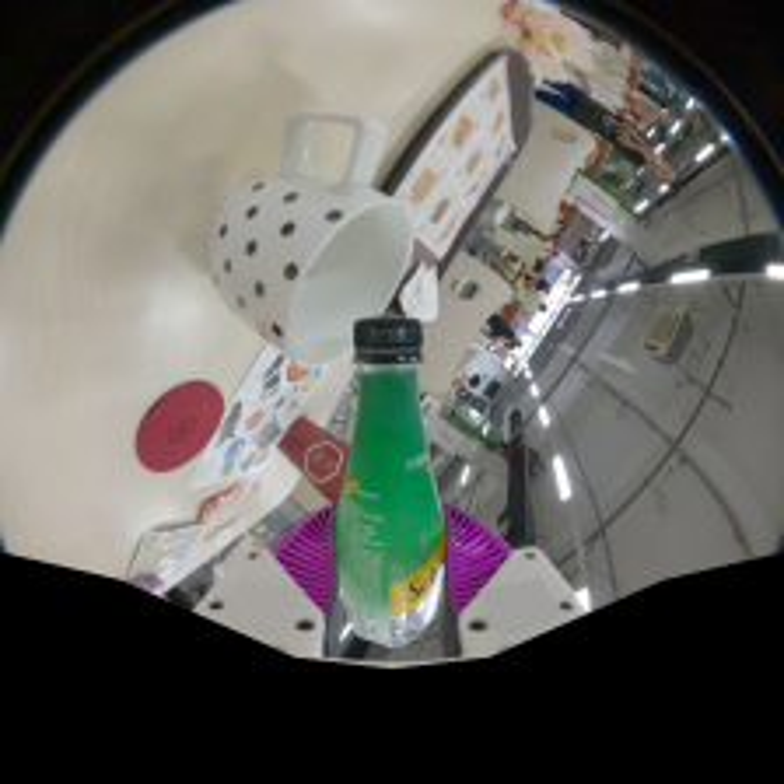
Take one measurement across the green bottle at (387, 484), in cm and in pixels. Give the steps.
Actual size ≈ 3.3 cm
Opposite edges: (344, 484), (435, 484)
Size in pixels = 435 − 344 = 91 px
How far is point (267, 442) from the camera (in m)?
0.39
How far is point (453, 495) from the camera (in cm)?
775.6
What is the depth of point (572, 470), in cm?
423.1
